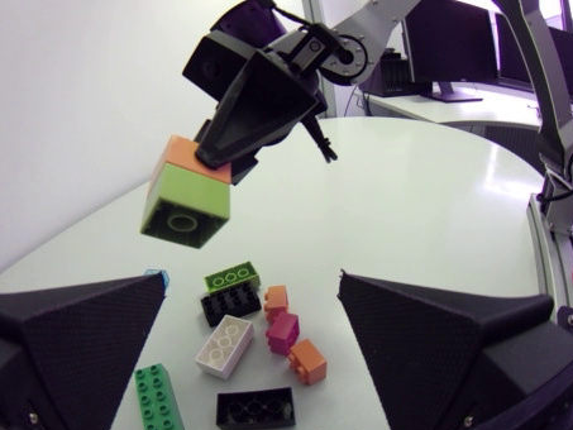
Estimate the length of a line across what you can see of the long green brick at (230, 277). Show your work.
Actual size ~ 6.6 cm
Endpoints: (205, 281), (257, 274)
Size in the image = sqrt((257 - 205)**2 + (281 - 274)**2) = 52 px
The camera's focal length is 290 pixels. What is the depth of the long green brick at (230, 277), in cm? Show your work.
Distance = focal length * actual size / size in the image = 290 * 6.6 / 52 = 36.8 cm
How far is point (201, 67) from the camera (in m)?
0.205
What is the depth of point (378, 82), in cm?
121.8
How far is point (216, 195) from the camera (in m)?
0.121
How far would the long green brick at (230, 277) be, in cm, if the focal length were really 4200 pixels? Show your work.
Distance = focal length * actual size / size in the image = 4200 * 6.6 / 52 = 533.1 cm
